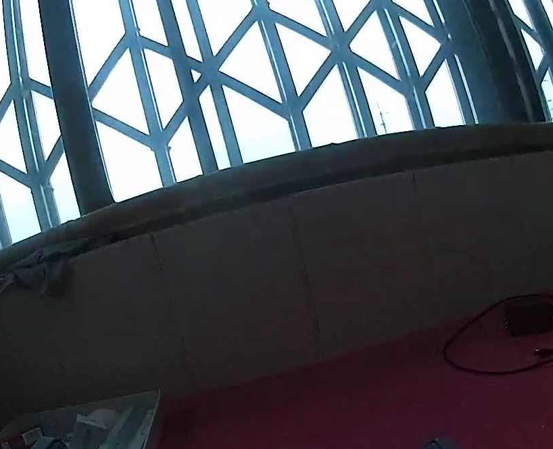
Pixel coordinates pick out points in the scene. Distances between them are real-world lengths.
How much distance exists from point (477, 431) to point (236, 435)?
272 millimetres

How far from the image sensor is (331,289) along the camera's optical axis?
1.979 feet

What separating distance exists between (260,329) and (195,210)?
20.1 cm

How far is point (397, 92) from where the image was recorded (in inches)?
33.86

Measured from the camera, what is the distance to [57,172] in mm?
780

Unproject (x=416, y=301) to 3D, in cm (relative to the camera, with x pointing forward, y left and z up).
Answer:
(61.8, -21.9, -11.2)

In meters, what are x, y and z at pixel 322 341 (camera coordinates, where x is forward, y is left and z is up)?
(0.602, -0.070, -0.171)

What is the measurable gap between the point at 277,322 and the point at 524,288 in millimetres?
444

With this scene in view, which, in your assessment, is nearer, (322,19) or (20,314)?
(20,314)

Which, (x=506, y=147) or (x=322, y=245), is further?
(x=506, y=147)

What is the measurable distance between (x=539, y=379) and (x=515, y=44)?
0.716 meters

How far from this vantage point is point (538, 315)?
1.608ft

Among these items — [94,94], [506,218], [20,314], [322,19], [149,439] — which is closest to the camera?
[149,439]

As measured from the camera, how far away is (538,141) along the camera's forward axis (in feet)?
2.307

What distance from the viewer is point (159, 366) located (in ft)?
1.887

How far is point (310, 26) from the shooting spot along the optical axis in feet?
2.743

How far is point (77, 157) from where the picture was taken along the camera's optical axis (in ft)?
2.272

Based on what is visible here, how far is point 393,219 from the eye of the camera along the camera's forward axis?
2.016 ft

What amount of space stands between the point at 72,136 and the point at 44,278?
28.7cm

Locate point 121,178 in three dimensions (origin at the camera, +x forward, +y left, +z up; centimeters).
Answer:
(76.8, 29.5, 9.7)

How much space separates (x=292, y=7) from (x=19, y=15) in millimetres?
615

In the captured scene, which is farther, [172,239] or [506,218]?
[506,218]

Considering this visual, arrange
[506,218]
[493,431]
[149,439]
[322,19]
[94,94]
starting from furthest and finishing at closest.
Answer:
[322,19] > [94,94] > [506,218] > [149,439] > [493,431]
